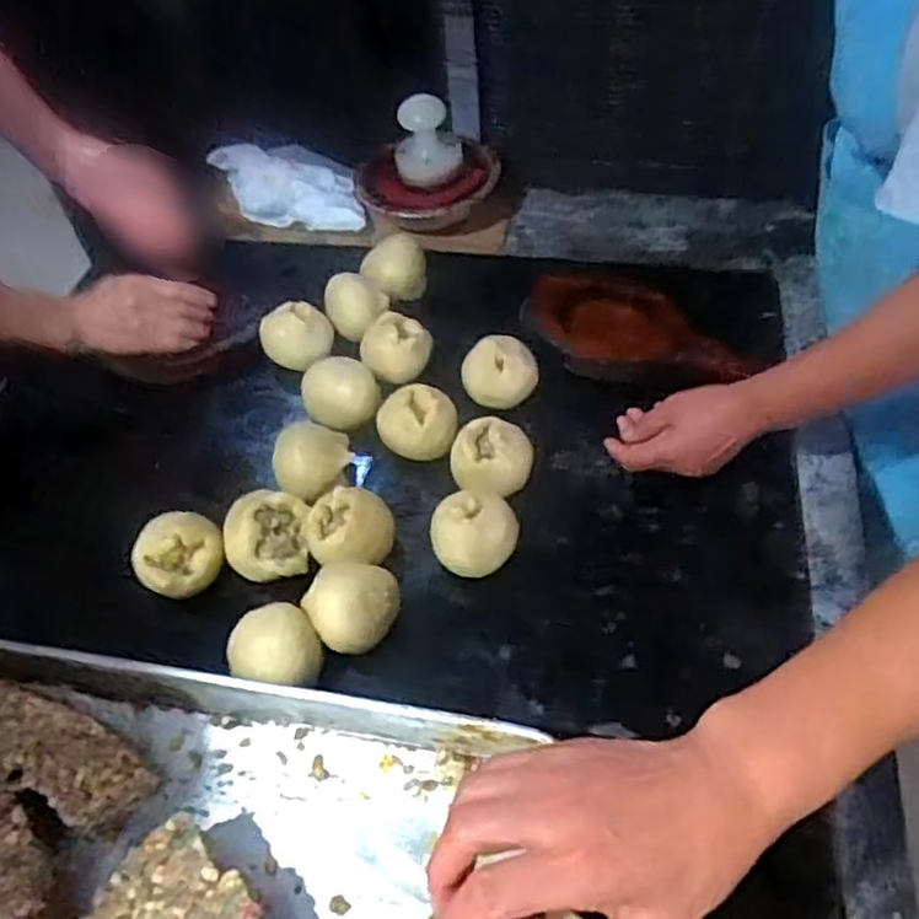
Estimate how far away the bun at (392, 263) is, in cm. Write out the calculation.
Edge pixels: (396, 233), (396, 301)
Real size ≈ 7.8 cm
Size in pixels = 301 - 233 = 68 px
Focal length ≈ 780 px
Depth = focal length · real size / size in pixels = 780 · 7.8 / 68 = 89.5 cm
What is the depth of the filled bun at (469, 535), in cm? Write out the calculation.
Edge pixels: (429, 533), (519, 533)
Real size ≈ 7.8 cm
Size in pixels = 519 - 429 = 90 px
Depth = focal length · real size / size in pixels = 780 · 7.8 / 90 = 67.6 cm
